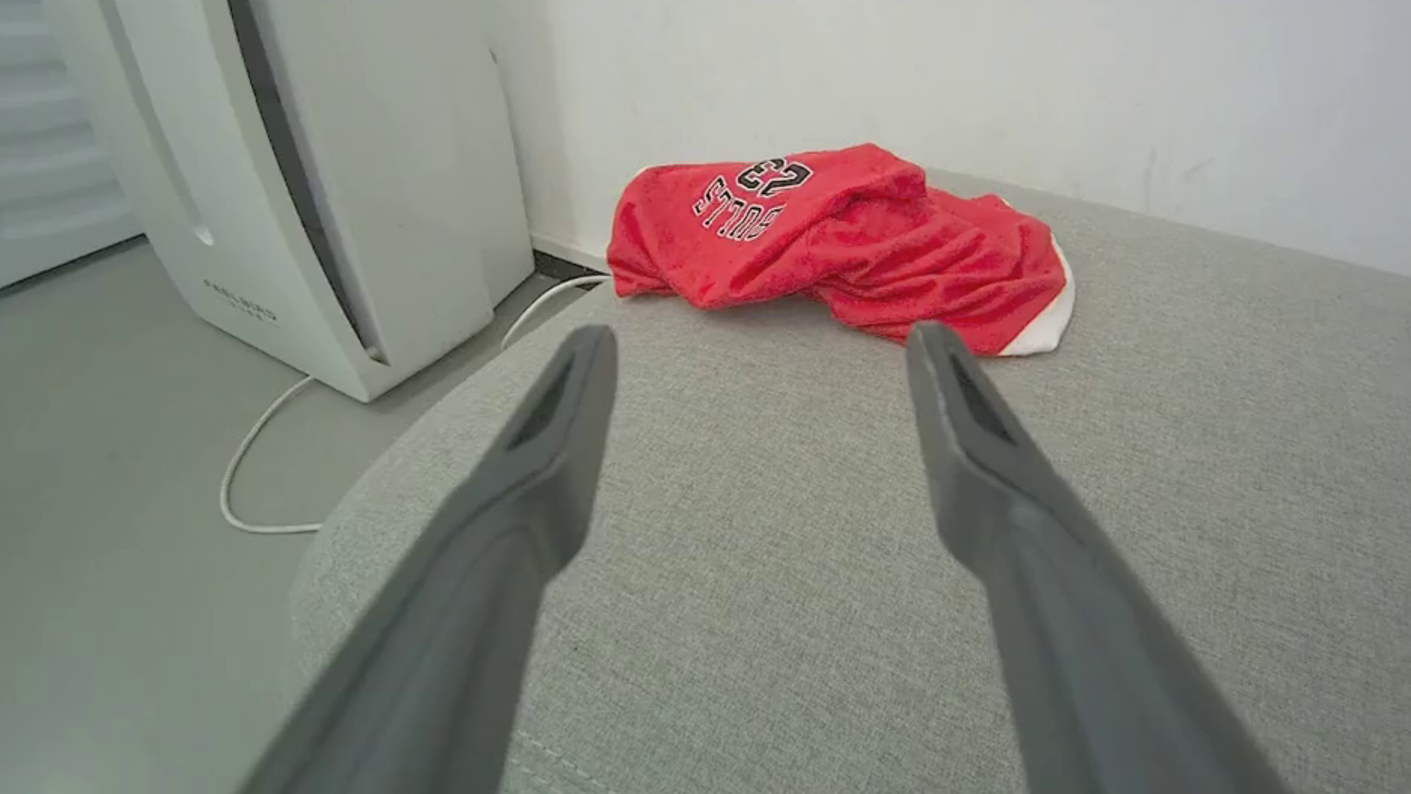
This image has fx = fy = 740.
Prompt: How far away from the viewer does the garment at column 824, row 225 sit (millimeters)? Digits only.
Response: 387

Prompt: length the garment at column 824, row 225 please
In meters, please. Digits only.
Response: 0.255

